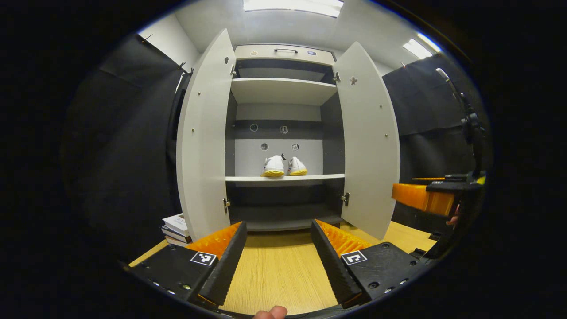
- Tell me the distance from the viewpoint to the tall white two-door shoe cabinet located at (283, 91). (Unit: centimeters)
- 58.8cm.
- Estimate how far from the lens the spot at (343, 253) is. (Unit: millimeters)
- 77mm.
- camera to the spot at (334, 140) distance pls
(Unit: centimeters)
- 61.8cm.
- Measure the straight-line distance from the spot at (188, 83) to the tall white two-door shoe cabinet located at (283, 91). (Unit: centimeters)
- 87.2cm.
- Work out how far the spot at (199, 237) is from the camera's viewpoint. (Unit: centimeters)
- 22.2cm.
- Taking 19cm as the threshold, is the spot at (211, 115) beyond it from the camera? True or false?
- True.
